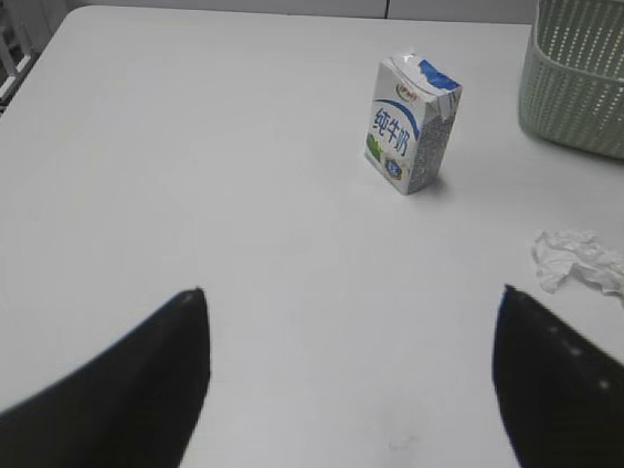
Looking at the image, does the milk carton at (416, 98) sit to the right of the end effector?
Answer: Yes.
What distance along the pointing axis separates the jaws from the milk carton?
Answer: 308 mm.
